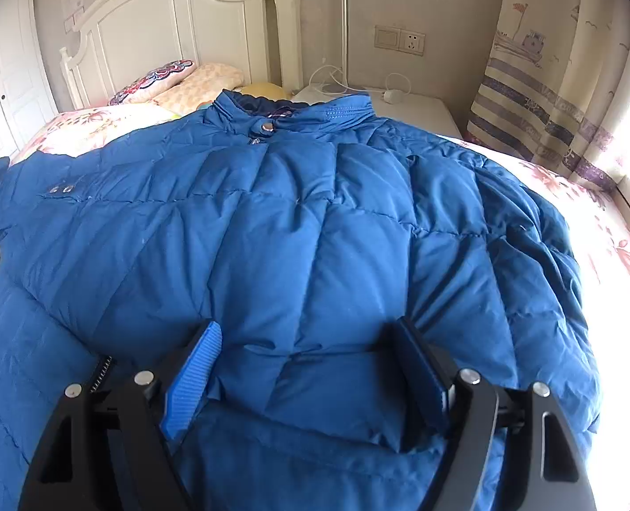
Measured from the camera, the spot at (148, 354) is 10 centimetres away.
Measured from the camera, the spot at (214, 295) is 11 centimetres away.
Measured from the camera, the spot at (446, 380) is 7 centimetres away.
Measured from the camera, the spot at (238, 209) is 14 centimetres away.
Measured from the camera, the spot at (407, 376) is 9 centimetres away.
Measured from the camera, the spot at (423, 474) is 7 centimetres away.
The z-distance from the camera to the spot at (481, 162) is 20 centimetres.
In the real scene, the spot at (214, 295) and the spot at (423, 474) are separated by 11 centimetres, point to point.
